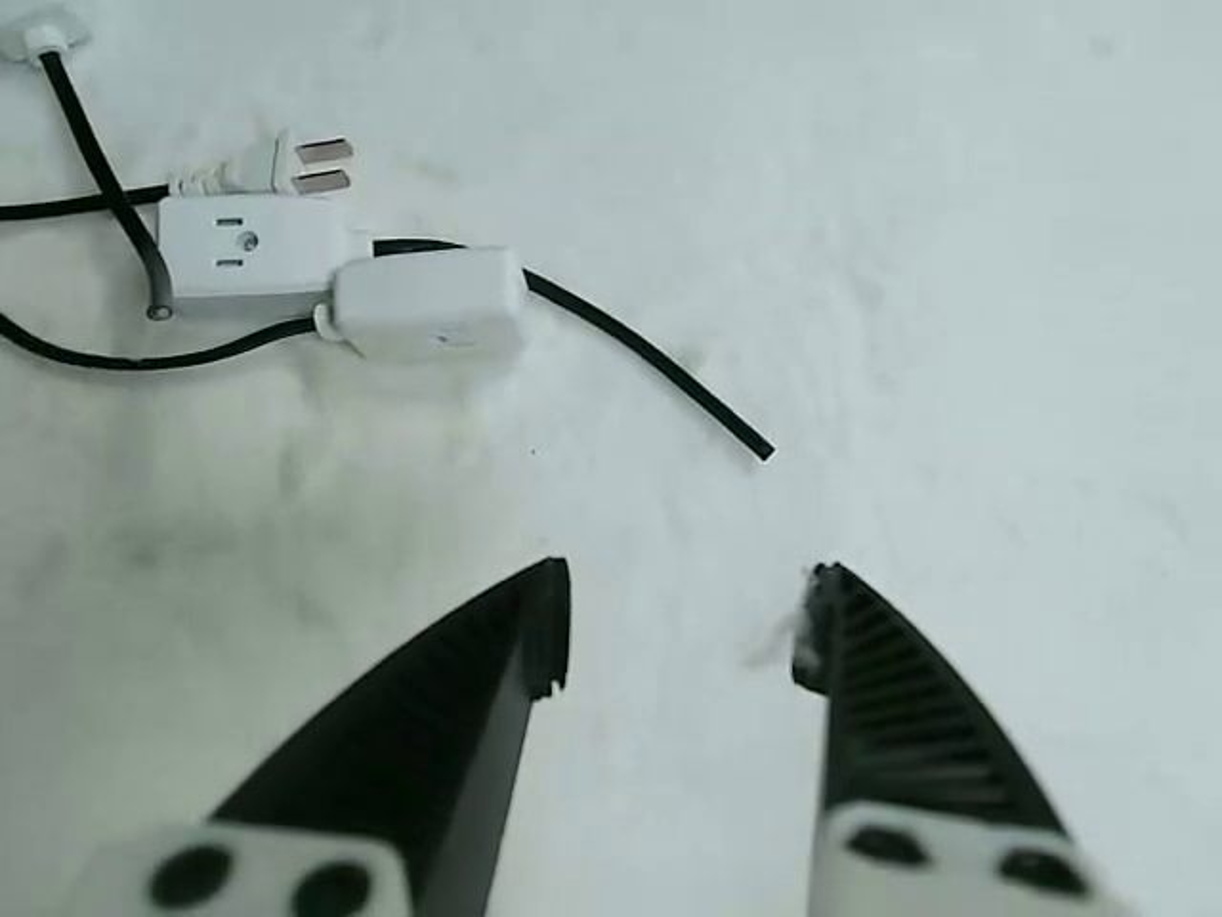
The true length of the white block, not its pixel size, is 2.3 inches.
From the lens, the loose plug is about 9.2 inches away.
The depth of the white block is 8.6 inches.
